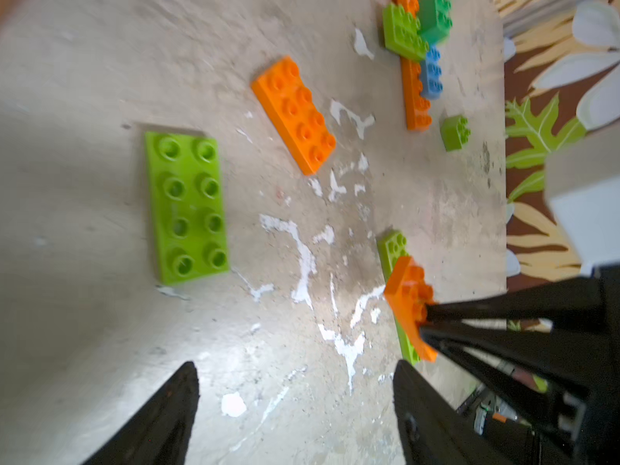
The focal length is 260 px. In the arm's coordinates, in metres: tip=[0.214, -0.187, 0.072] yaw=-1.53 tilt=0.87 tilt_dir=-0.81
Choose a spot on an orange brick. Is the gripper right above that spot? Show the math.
Orange brick: at (279, 89)
Spot straight below the gripper: (222, 333)
Offset right in the picture ≈ 0.025 m
Offset up in the picture ≈ 0.130 m
Picture right, in the arm's axes = (cos(yaw), sin(yaw)) = (cos(-1.53), sin(-1.53)) = (0.041, -0.999)
Picture up, in the arm's axes = (-sin(yaw), cos(yaw)) = (0.999, 0.041)
Move = offset right * picture right + offset up * picture up = 0.025 * (0.041, -0.999) + 0.130 * (0.999, 0.041) = (0.131, -0.020) m
Goal = tip + move = (0.214, -0.187) + (0.131, -0.020) = (0.345, -0.207) m
Length of the move = sqrt(0.131^2 + (-0.020)^2) = 0.133 m
Lined up (within 0.02 m)? 0.133 >= 0.02, so no
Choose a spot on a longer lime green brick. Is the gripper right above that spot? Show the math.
Longer lime green brick: at (181, 157)
Spot straight below the gripper: (222, 333)
Offset right in the picture ≈ -0.027 m
Offset up in the picture ≈ 0.082 m
Picture right, in the arm's axes = (cos(yaw), sin(yaw)) = (cos(-1.53), sin(-1.53)) = (0.041, -0.999)
Picture up, in the arm's axes = (-sin(yaw), cos(yaw)) = (0.999, 0.041)
Move = offset right * picture right + offset up * picture up = -0.027 * (0.041, -0.999) + 0.082 * (0.999, 0.041) = (0.081, 0.030) m
Goal = tip + move = (0.214, -0.187) + (0.081, 0.030) = (0.295, -0.157) m
Length of the move = sqrt(0.081^2 + 0.030^2) = 0.086 m
Lined up (within 0.02 m)? 0.086 >= 0.02, so no
